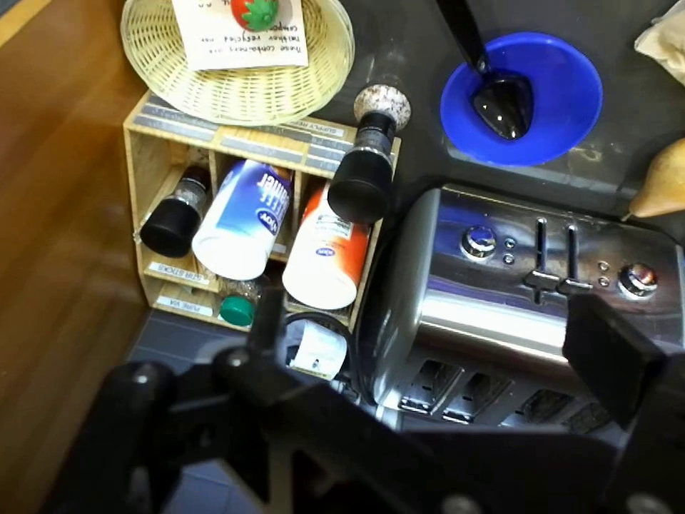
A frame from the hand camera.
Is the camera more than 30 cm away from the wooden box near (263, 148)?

Yes

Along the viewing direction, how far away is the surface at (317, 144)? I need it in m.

0.571 m

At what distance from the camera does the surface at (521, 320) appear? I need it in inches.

21.2 in

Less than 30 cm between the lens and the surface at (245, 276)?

No

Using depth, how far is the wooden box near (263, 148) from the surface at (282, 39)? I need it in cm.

11.1 cm

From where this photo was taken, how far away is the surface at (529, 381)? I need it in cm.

55.5 cm

